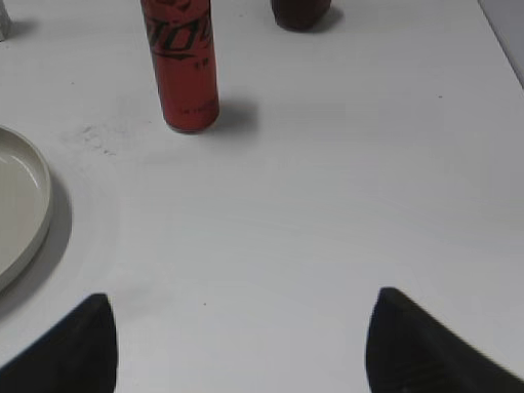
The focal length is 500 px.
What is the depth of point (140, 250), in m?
0.408
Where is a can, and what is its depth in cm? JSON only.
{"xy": [179, 26], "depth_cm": 40.0}
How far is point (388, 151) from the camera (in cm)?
46.7
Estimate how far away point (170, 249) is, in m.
0.407
